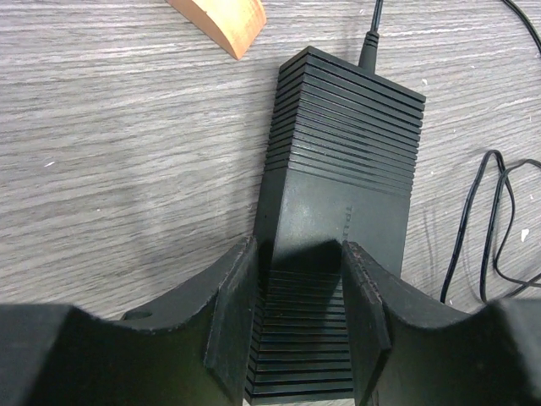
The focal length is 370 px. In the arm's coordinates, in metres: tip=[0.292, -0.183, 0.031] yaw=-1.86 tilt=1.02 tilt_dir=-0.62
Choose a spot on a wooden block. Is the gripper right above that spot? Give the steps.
Wooden block: pixel (230, 20)
Spot straight below the gripper: (299, 249)
Error right in the image ~ -0.029 m
Error up in the image ~ 0.090 m
Image right, in the arm's axes = (cos(yaw), sin(yaw)) = (cos(-1.86), sin(-1.86)) = (-0.285, -0.958)
Image up, in the arm's axes = (-sin(yaw), cos(yaw)) = (0.958, -0.285)
Move = error right * image right + error up * image up = -0.029 * (-0.285, -0.958) + 0.090 * (0.958, -0.285) = (0.094, 0.002) m
Goal = tip + move = (0.292, -0.183) + (0.094, 0.002) = (0.386, -0.181) m
Distance to move = sqrt(0.094**2 + 0.002**2) = 0.094 m
Lined up (within 0.02 m)? 0.094 >= 0.02, so no
